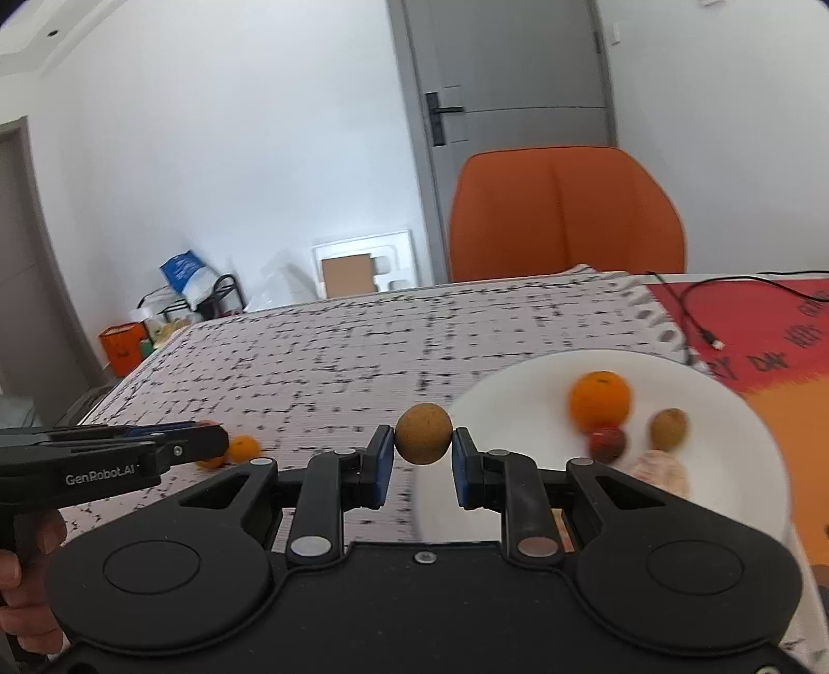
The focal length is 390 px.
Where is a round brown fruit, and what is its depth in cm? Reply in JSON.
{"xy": [424, 433], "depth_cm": 12.7}
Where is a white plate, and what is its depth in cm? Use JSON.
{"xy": [736, 415], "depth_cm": 17.4}
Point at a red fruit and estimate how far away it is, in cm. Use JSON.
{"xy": [608, 444], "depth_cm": 19.8}
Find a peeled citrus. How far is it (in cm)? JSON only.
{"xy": [661, 472], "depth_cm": 17.2}
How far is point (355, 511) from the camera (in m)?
0.21
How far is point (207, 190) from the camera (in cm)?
160.7
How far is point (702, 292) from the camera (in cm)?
39.0
